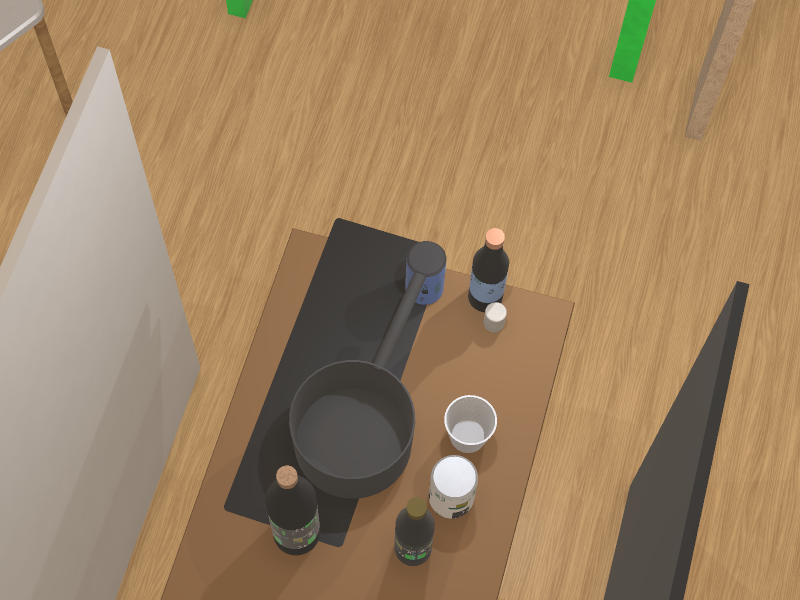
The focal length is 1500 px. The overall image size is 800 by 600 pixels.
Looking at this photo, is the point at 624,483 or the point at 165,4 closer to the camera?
the point at 624,483

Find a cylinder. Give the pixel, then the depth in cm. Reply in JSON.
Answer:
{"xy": [495, 317], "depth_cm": 252.3}

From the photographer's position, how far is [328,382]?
2.47 metres

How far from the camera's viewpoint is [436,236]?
142.90 inches

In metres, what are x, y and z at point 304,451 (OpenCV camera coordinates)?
(-0.157, 0.249, 2.467)

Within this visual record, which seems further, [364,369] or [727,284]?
[727,284]

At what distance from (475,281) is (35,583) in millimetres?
943

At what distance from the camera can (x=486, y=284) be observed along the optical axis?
97.52 inches

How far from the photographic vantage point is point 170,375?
3.21m

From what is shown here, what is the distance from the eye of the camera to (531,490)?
11.061 feet

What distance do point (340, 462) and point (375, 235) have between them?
422 mm

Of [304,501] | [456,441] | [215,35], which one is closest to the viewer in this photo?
[304,501]

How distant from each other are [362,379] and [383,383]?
0.129ft

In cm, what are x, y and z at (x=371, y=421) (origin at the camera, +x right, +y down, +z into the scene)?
(-4.7, 20.2, 249.0)

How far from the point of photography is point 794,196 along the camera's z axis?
369.0cm

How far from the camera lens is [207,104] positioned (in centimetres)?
377.2

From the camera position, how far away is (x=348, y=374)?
246.0 centimetres

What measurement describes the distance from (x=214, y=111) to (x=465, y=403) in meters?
1.57

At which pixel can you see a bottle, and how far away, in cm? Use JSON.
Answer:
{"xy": [293, 512], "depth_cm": 221.3}
